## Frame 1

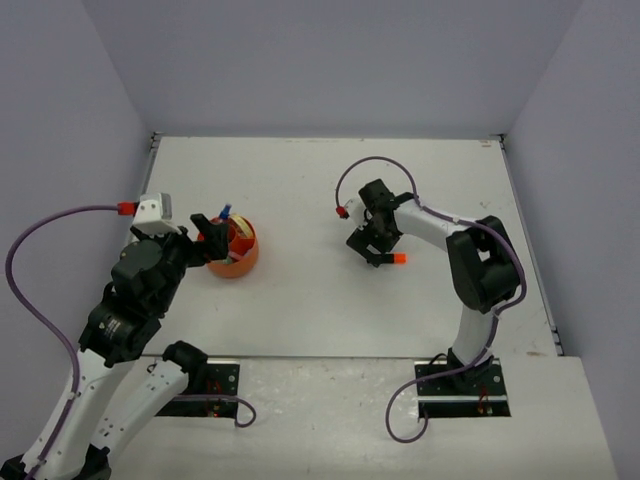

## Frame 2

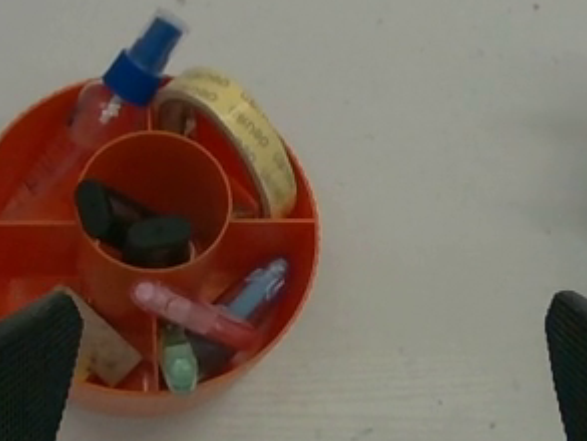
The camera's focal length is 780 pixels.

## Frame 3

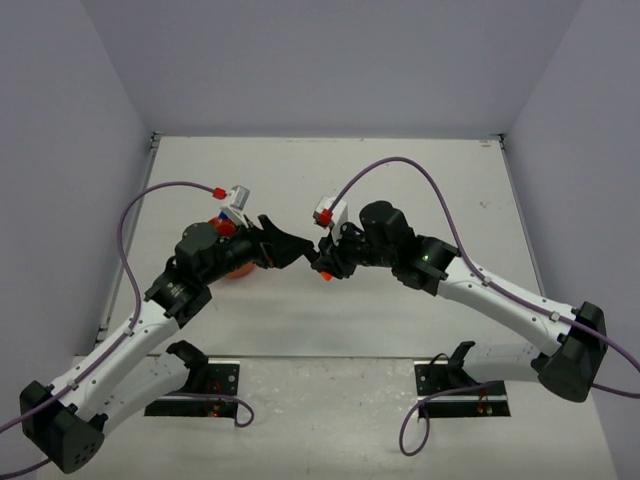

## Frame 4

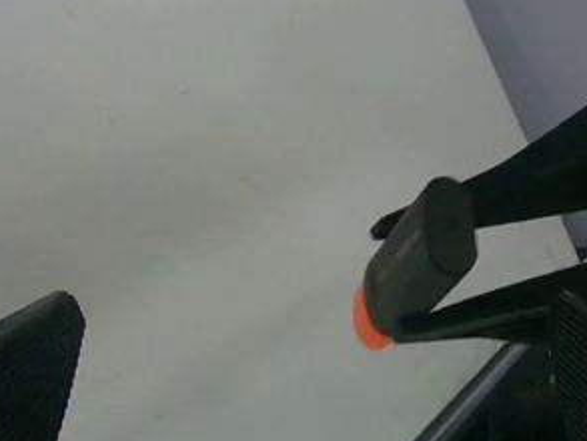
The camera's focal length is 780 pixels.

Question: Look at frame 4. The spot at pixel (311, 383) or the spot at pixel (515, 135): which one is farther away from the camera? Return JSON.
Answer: {"estimate": "spot at pixel (515, 135)"}

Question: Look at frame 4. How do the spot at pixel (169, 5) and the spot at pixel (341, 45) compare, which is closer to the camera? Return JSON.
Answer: {"estimate": "spot at pixel (169, 5)"}

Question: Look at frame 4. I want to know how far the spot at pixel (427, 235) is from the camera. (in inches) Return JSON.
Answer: {"estimate_in": 7.2}

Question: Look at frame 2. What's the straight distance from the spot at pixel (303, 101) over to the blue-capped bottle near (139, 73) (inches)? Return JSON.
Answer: {"estimate_in": 6.7}

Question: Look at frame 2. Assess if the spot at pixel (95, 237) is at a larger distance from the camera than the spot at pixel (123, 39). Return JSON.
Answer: {"estimate": false}

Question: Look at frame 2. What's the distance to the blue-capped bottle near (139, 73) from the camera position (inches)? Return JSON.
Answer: {"estimate_in": 13.3}

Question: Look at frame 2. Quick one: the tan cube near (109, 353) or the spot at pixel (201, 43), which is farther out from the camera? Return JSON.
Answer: {"estimate": "spot at pixel (201, 43)"}

